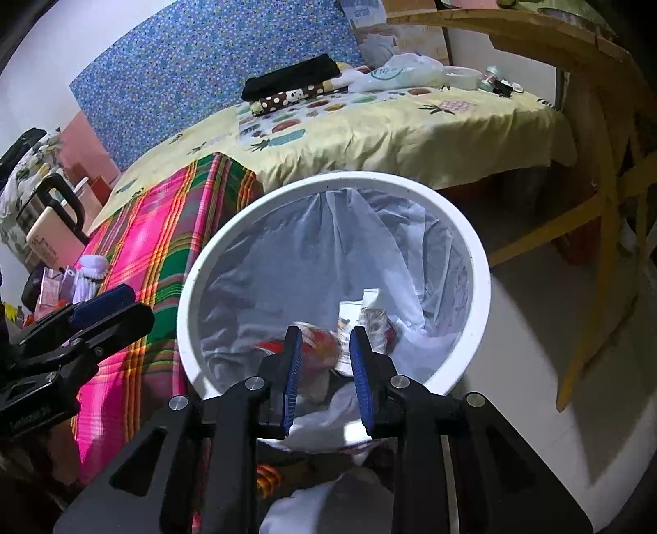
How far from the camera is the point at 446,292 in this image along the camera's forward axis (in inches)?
7.96

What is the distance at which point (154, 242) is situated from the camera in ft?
0.942

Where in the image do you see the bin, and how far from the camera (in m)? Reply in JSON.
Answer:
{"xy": [189, 295], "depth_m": 0.194}

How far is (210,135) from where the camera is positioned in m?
0.914

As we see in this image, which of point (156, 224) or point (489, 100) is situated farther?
point (489, 100)

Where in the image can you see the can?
[318,343]

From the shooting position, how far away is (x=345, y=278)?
306 mm

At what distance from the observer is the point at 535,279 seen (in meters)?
0.598

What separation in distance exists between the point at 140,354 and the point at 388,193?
0.276m

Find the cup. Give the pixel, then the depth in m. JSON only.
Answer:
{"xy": [366, 316], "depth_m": 0.215}

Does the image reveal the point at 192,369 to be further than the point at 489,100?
No

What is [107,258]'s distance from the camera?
0.321 metres

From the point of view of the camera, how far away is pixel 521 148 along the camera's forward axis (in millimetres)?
478

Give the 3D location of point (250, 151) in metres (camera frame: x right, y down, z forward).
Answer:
(-0.187, -0.319, 0.599)

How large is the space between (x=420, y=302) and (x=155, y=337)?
27.6 cm

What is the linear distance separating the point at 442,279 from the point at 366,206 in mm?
106

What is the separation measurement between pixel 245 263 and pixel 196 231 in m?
0.082

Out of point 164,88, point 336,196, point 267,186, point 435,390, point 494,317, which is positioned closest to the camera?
point 435,390

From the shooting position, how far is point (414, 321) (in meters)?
0.283

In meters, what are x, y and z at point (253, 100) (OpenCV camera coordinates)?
(-0.284, -0.731, 0.866)
